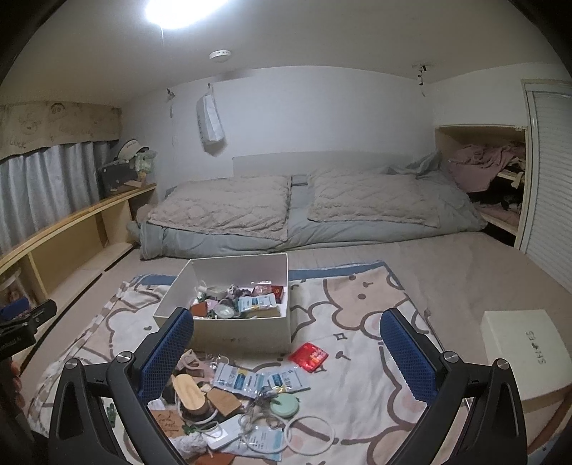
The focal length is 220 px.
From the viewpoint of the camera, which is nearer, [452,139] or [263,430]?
[263,430]

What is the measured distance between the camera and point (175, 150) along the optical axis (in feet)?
3.915

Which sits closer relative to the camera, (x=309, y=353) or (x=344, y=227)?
(x=309, y=353)

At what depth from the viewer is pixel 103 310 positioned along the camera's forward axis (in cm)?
49.9

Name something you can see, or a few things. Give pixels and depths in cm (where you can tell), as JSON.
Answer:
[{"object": "white ring", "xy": [310, 434]}, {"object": "cream shoebox", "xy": [522, 343]}, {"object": "mint round case", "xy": [284, 405], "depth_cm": 31.2}, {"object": "red packet", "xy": [310, 356], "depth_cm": 42.8}]

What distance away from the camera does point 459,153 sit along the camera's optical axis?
1.036 meters

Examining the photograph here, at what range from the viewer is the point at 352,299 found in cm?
60.1

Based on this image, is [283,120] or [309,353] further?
[283,120]

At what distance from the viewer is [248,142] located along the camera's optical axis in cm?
121.3

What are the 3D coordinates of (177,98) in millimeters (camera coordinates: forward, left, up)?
(1046, 707, 944)

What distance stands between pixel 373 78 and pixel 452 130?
64.7 centimetres

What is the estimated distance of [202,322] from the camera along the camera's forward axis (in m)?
0.408

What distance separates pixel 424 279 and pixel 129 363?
79.5cm

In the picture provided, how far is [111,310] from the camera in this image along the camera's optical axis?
517 mm

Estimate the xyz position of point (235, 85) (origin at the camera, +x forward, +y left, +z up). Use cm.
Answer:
(105.2, 32.2, 97.0)

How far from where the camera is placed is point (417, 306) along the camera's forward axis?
0.532 meters

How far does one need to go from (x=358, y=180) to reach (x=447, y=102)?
0.923 meters

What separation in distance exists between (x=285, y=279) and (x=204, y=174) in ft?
3.195
